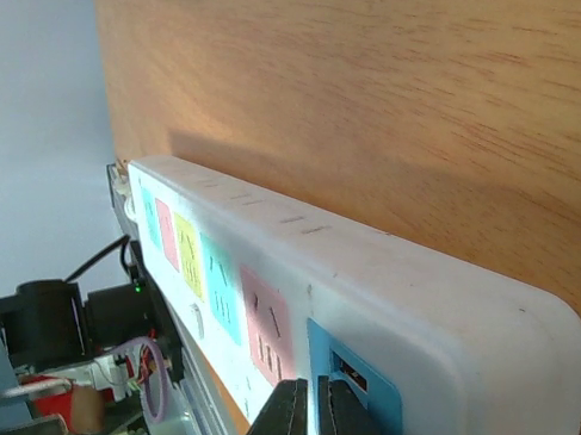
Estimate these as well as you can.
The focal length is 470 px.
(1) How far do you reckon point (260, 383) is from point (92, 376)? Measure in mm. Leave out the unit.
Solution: 1513
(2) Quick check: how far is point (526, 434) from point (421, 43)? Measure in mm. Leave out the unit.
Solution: 77
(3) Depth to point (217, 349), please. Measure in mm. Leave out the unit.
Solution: 186
